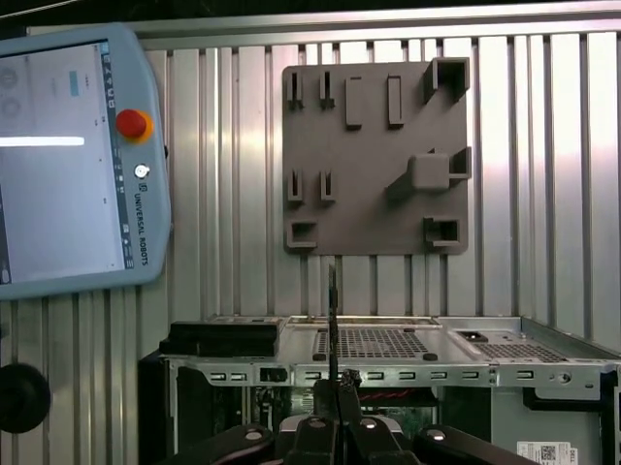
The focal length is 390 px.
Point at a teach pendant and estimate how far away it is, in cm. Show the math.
Pixel: (68, 156)
Edge pixels: (85, 27), (85, 289)
Size in pixels = 289 - 27 = 262 px
Physical size ≈ 29.4 cm
Distance from the camera = focal length · physical size / size in pixels = 390 · 29.4 / 262 = 43.8 cm
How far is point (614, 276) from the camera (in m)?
0.421
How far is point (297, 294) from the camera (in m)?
0.443
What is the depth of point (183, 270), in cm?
45.2
